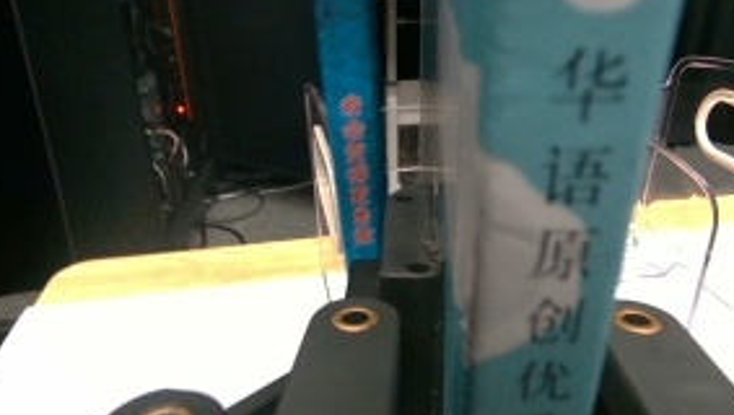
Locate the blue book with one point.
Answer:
(343, 55)

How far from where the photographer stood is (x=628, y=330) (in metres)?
0.071

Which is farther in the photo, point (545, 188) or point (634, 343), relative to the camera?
point (634, 343)

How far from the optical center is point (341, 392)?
0.202ft

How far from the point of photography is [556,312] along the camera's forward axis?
0.052m

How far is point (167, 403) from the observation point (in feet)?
0.206

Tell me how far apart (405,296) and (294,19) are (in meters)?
1.571

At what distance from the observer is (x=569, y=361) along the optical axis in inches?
2.13

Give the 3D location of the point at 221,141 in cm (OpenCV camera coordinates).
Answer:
(-43.3, -20.0, 173.3)

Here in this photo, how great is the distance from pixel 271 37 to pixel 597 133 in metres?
1.650

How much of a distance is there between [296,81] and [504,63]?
158.2 centimetres

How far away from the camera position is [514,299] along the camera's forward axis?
5.1 cm

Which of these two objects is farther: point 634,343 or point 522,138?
point 634,343

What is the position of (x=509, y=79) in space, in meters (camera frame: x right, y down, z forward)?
(0.011, -0.010, 0.043)

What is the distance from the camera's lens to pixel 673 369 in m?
0.064

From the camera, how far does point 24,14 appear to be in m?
1.184

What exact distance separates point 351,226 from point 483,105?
2.15 inches
